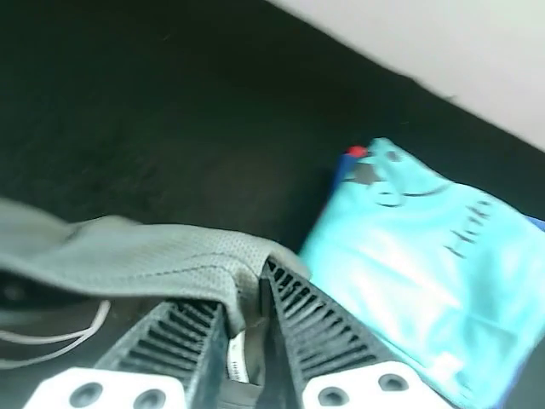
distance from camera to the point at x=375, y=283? about 25.0 cm
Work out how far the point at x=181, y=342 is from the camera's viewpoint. about 8.9 cm
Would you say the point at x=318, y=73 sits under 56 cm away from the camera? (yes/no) yes
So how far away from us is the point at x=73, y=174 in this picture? about 29.9 cm
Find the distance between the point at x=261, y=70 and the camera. about 38.1 cm
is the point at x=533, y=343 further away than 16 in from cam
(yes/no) no
